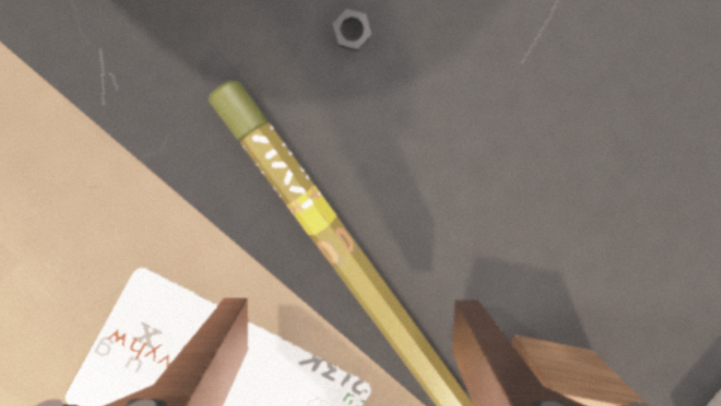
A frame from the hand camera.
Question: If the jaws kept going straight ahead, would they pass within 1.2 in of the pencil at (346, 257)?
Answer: yes

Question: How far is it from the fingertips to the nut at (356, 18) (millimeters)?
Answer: The nut at (356, 18) sits 86 mm from the gripper's fingertips.

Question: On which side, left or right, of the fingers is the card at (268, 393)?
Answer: With the gripper as reference, the card at (268, 393) sits to the left.

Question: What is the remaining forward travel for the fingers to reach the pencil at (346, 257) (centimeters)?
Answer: Along where the gripper points, the separation between its tips and the pencil at (346, 257) is 0.7 cm.

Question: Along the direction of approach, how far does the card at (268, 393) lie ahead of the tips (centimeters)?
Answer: The forward distance from the fingertips along the gripper's axis to the card at (268, 393) is 1.6 cm.

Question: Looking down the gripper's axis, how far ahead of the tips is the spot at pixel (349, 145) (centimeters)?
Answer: Along the gripper's pointing direction, the spot at pixel (349, 145) lies ahead of the fingertips by 1.6 cm.

